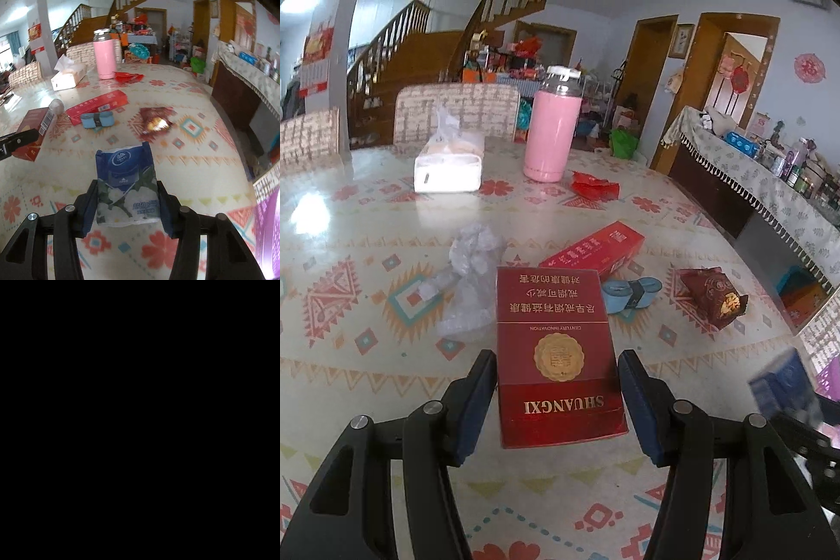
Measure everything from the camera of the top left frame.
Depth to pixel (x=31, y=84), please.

I'd say 53.4 cm.

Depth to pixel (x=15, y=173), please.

I'd say 16.5 cm.

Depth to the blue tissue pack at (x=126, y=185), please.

I'd say 10.2 cm.

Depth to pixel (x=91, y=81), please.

I'd say 42.1 cm.

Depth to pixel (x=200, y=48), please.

I'd say 252.5 cm.

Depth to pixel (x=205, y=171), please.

I'd say 18.6 cm.

